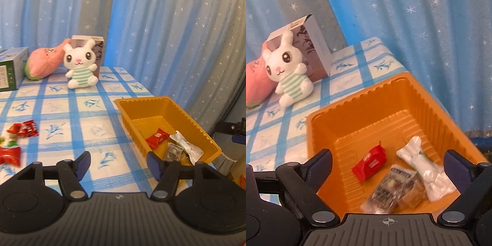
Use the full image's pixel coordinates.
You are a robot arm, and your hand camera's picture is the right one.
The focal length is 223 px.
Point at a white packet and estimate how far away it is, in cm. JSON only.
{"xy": [426, 167], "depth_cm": 30.2}
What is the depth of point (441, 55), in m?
0.85
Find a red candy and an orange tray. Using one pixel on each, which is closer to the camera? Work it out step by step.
Red candy: pixel (371, 163), depth: about 33.8 cm
Orange tray: pixel (341, 120), depth: about 42.9 cm
Comparison: 33.8 < 42.9
Closer: red candy
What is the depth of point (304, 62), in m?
0.62
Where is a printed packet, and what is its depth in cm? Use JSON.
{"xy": [389, 190], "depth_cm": 29.3}
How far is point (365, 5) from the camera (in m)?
0.78
